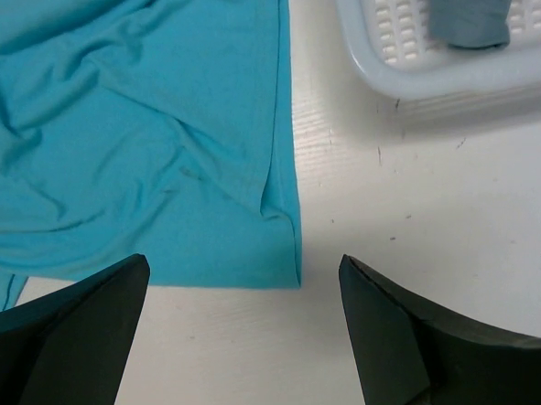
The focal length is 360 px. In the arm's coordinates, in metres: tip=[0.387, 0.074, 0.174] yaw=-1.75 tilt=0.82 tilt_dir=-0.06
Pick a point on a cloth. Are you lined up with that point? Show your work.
Cloth: at (464, 23)
Spot straight below the gripper: (273, 231)
Gap right in the picture ≈ 0.138 m
Gap up in the picture ≈ 0.156 m
Picture right, in the arm's axes = (cos(yaw), sin(yaw)) = (cos(-1.75), sin(-1.75)) = (-0.178, -0.984)
Picture up, in the arm's axes = (-sin(yaw), cos(yaw)) = (0.984, -0.178)
Move = gap right × picture right + gap up × picture up = 0.138 × (-0.178, -0.984) + 0.156 × (0.984, -0.178) = (0.129, -0.164) m
New position = tip + move = (0.387, 0.074) + (0.129, -0.164) = (0.516, -0.090) m
Length of the move = √(0.129² + (-0.164)²) = 0.209 m
Lined up (within 0.02 m)? 0.209 ≥ 0.02, so no
